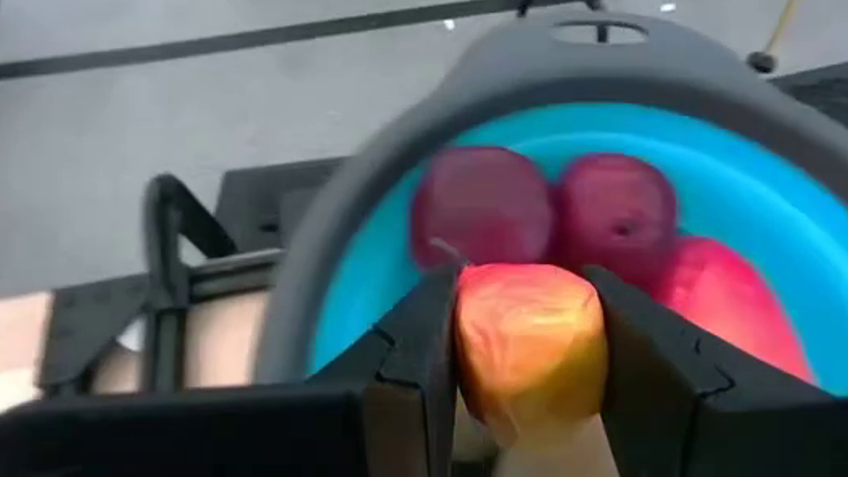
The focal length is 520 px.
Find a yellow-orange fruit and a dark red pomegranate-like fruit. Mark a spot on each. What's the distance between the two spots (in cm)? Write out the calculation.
Yellow-orange fruit: pixel (531, 350), depth ~ 8.3 cm
Dark red pomegranate-like fruit: pixel (481, 202), depth ~ 14.1 cm
Gap in the image plane ~ 2.4 cm
Depth gap = 14.1 - 8.3 = 5.8 cm
Total distance = sqrt(gap in the image plane**2 + depth gap**2) = sqrt(2.4**2 + 5.8**2) = 6.3 cm
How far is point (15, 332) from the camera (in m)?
0.342
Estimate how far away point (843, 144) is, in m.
0.160
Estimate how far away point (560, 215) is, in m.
0.155
